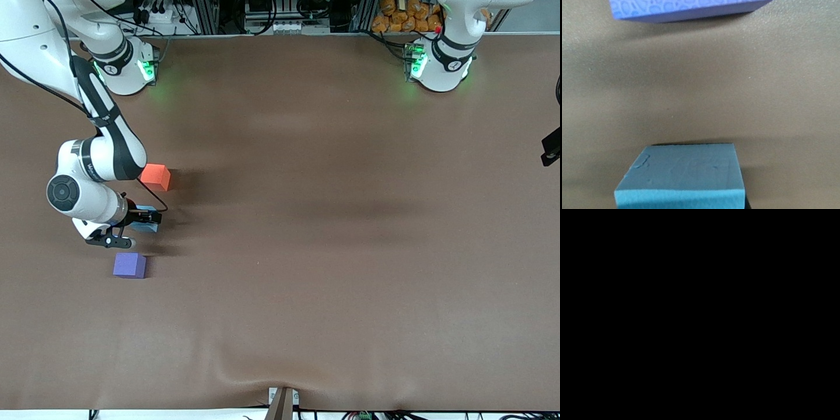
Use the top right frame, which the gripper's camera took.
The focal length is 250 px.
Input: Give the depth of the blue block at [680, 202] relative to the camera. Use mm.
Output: 112
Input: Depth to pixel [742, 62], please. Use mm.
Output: 150
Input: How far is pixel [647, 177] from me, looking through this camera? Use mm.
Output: 126
